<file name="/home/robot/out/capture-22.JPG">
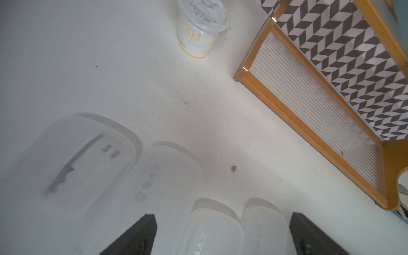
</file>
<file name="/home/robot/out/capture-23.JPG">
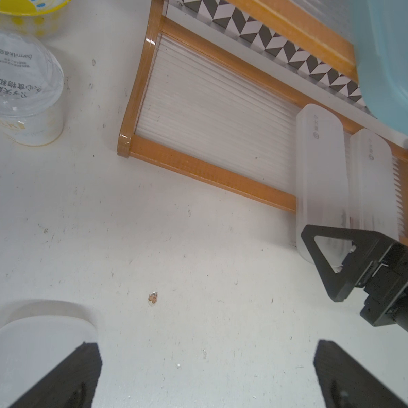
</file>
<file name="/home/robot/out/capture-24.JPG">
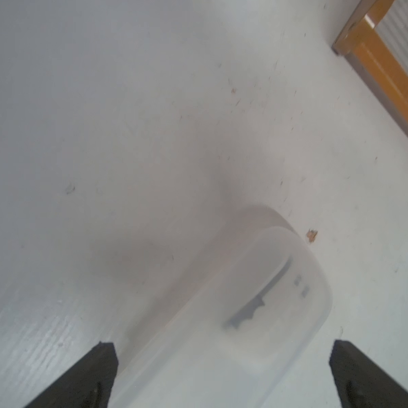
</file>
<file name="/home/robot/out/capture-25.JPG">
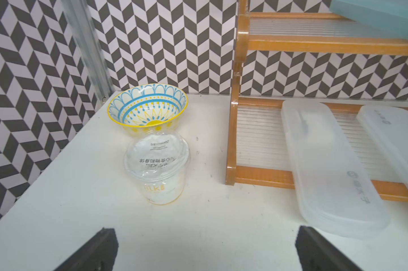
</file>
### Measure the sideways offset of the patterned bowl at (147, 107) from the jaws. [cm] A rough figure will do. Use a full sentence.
The off-center distance of the patterned bowl at (147, 107) from the gripper centerline is 9 cm left.

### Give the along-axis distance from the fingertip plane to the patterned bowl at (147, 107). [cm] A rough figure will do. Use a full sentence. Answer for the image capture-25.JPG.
In the gripper's forward direction, the gap from the tips to the patterned bowl at (147, 107) measures 29 cm.

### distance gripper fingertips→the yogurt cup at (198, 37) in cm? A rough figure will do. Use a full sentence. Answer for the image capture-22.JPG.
Distance from the claw tips to the yogurt cup at (198, 37) is estimated at 20 cm.

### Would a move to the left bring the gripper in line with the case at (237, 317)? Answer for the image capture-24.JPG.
no

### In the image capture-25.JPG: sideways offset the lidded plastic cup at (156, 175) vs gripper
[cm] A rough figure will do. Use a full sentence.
The side offset from the fingertips to the lidded plastic cup at (156, 175) works out to 4 cm left.

